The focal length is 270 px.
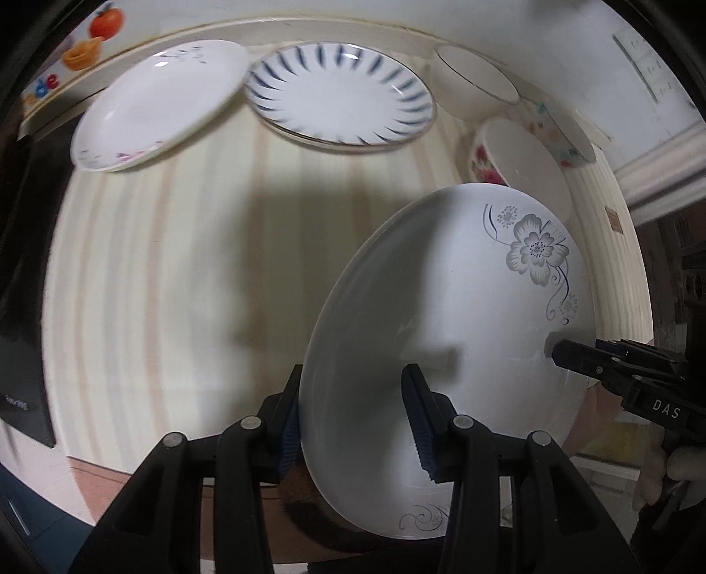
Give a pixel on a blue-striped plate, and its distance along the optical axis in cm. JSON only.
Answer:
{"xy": [340, 100], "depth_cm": 19.9}

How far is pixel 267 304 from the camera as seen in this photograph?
16.4cm

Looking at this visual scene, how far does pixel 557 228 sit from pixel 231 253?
0.212 metres

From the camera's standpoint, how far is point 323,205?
181 mm

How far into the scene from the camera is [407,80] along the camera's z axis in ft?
0.730

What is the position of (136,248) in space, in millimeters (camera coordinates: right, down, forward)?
(-159, -36, 146)

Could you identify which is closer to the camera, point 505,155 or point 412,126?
point 505,155

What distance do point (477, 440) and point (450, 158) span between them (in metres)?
0.233

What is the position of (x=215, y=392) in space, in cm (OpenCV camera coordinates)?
(-8.8, 6.0, 14.8)

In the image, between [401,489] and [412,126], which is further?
[412,126]

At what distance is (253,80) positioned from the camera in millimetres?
183

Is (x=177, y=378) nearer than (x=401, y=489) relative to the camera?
No

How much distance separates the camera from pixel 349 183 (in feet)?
0.614

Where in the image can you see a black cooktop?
(22,265)

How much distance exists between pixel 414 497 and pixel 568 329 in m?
0.149

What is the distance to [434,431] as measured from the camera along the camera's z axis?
0.235ft

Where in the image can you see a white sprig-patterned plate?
[155,106]

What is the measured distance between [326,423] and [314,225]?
0.128m

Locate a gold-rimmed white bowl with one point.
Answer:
(477,75)

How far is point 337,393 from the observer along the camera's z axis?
10.3 cm

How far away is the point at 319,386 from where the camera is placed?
97 mm
